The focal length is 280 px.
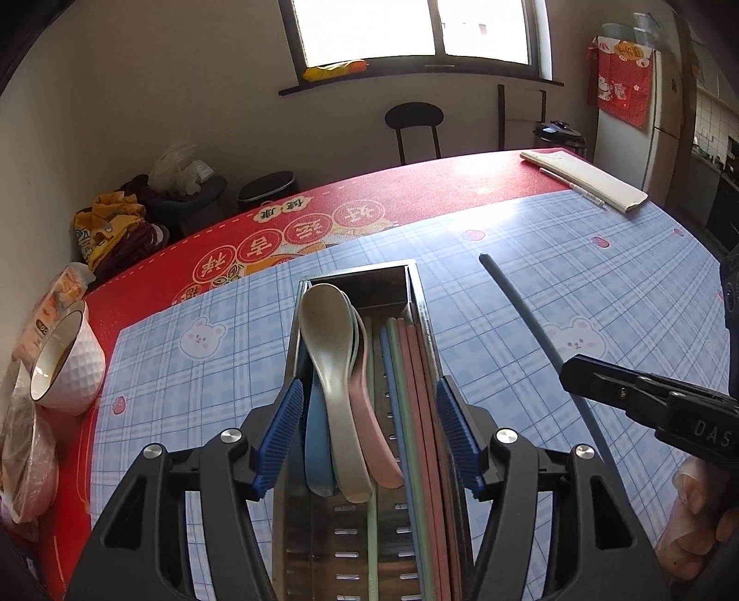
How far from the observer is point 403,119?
970mm

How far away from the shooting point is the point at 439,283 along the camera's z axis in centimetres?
26.2

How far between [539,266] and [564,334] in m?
0.09

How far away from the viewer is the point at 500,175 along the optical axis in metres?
0.42

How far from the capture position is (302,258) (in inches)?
12.88

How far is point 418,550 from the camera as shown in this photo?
4.61 inches

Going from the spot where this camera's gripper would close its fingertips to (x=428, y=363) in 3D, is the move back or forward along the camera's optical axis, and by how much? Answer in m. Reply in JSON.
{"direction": "forward", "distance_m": 0.032}

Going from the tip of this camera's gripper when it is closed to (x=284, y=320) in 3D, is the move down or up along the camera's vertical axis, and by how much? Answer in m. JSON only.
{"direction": "up", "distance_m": 0.023}

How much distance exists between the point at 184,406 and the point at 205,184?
0.88 metres

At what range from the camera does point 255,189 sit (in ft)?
3.08

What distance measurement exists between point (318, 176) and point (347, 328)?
1.09 metres

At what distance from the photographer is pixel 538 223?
30.8 centimetres

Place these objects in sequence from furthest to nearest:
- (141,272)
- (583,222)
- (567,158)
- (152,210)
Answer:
1. (152,210)
2. (567,158)
3. (141,272)
4. (583,222)

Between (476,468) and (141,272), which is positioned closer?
(476,468)

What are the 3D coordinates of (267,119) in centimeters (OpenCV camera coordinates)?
(-38.6, -73.0, 87.7)

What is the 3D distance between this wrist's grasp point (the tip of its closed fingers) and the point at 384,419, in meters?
0.07

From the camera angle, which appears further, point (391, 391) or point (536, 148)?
point (536, 148)

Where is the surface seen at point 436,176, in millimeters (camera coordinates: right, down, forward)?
(117, -221, 436)

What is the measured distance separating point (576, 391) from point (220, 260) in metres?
0.42

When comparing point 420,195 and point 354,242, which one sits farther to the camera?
point 420,195

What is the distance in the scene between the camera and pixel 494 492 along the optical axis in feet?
0.20

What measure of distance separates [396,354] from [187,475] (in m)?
0.16

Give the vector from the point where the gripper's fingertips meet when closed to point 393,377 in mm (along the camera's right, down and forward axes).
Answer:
(18, 14, 65)

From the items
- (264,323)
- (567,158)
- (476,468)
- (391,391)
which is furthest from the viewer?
(567,158)

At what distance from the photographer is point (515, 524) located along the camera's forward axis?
4.2 cm

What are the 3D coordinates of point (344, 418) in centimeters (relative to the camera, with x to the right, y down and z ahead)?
(-1.3, 6.3, 15.4)

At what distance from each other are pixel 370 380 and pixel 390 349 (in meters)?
0.03
